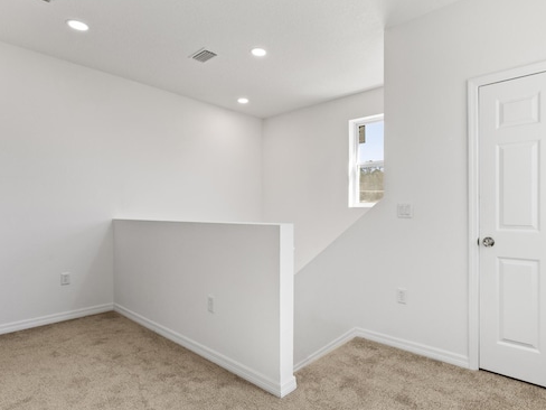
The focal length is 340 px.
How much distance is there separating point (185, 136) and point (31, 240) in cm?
206

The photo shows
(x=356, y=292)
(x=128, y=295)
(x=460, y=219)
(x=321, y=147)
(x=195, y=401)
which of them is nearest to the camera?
(x=195, y=401)

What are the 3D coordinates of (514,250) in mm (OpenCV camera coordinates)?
(1592, 299, 2087)

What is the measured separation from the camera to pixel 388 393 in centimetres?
196

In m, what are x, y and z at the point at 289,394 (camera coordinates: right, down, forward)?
(0.10, 1.13, 1.99)

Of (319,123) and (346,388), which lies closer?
(346,388)

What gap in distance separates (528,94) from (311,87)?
2.51 meters

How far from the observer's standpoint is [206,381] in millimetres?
2183

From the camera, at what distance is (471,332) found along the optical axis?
224 cm

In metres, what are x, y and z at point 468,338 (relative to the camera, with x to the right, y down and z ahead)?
(1.39, 0.95, 2.26)

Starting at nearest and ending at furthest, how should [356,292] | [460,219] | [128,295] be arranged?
[460,219] → [356,292] → [128,295]

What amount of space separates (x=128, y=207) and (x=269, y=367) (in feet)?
9.03

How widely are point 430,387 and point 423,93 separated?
207 cm

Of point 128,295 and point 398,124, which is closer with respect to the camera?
point 398,124

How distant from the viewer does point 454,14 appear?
235cm

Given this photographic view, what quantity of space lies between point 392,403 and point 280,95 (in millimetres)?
3701

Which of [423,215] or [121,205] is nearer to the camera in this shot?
[423,215]

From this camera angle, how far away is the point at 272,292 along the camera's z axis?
6.70ft

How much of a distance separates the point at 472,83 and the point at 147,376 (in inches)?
117

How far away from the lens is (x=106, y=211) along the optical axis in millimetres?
3882

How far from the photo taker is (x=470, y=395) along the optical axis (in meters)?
1.90

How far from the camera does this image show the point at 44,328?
3333 millimetres

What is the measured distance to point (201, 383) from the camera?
2.16 meters
